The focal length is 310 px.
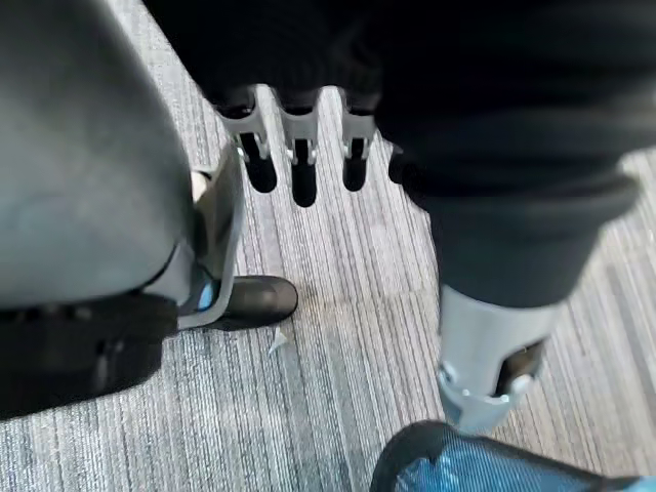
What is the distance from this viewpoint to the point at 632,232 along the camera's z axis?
62.4 centimetres

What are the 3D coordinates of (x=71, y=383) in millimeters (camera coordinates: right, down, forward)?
(-51, 24, 59)

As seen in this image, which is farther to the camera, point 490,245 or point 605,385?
point 605,385

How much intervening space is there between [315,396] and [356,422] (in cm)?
6.3

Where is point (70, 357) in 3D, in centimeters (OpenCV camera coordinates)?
(-5.0, 1.9, 5.8)

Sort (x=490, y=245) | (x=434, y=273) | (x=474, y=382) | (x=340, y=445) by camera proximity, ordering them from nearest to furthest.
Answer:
(x=490, y=245)
(x=474, y=382)
(x=340, y=445)
(x=434, y=273)

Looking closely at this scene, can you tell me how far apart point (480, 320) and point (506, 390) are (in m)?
0.03

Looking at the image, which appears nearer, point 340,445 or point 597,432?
point 340,445

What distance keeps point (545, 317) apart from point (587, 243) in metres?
0.02

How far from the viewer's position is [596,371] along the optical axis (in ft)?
1.68

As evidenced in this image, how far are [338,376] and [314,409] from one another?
0.162ft

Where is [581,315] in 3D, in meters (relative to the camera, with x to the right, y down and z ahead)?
(0.415, 0.102, 0.533)

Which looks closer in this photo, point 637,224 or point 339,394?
point 339,394

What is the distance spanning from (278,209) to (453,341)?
0.40 m

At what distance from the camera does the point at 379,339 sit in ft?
1.42

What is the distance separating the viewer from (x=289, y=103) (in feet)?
0.30

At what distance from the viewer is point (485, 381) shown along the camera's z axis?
74mm

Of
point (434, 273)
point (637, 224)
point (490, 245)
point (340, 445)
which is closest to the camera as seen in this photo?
point (490, 245)

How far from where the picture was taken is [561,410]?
47.5cm

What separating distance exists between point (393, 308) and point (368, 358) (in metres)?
0.08

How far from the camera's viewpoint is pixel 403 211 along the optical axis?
0.50 m

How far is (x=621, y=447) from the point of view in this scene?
49.3 cm

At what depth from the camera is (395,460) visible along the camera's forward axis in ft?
1.21
